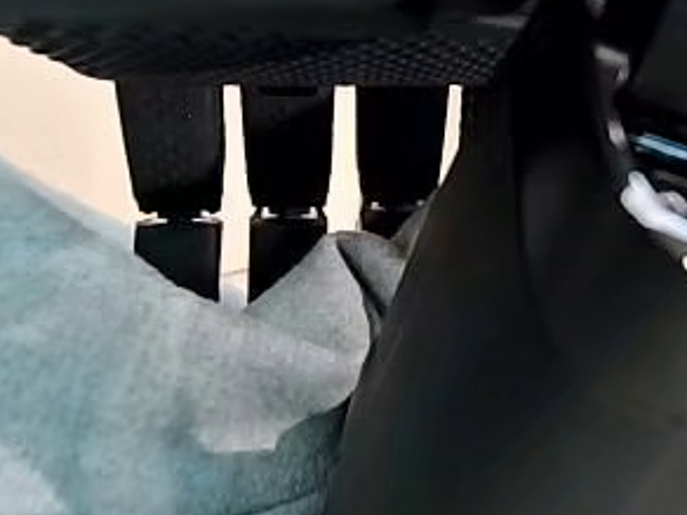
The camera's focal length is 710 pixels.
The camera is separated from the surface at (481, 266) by 6.9 centimeters.
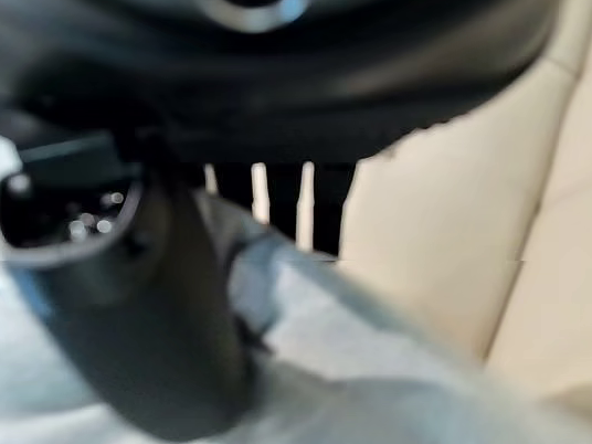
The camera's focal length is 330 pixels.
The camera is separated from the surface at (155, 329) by 6.9 centimeters.
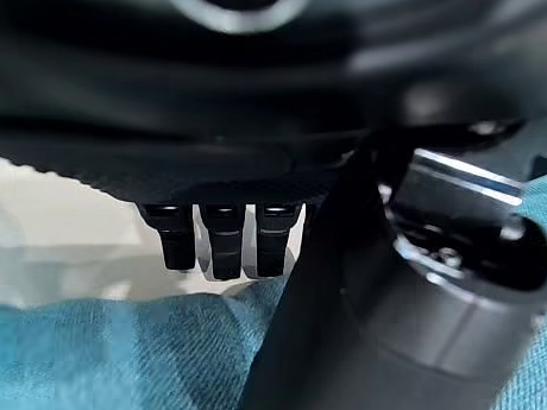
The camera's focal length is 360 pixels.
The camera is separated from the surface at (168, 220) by 11.0 centimeters.
